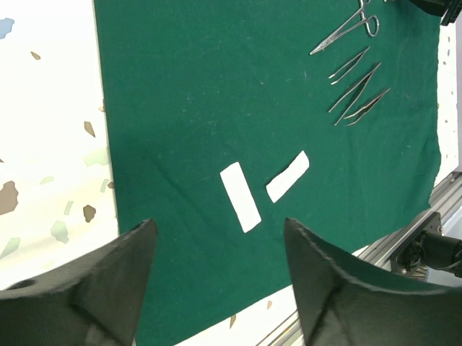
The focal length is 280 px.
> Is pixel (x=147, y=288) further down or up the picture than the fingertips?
down
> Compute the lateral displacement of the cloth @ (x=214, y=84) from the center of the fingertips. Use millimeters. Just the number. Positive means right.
-10
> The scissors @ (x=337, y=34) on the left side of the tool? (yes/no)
no
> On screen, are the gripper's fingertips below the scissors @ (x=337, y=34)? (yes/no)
yes
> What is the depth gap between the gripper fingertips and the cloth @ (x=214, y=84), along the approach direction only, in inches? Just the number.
5.8
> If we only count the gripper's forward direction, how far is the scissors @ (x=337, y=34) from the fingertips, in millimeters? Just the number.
282
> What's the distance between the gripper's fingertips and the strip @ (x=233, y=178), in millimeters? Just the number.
127
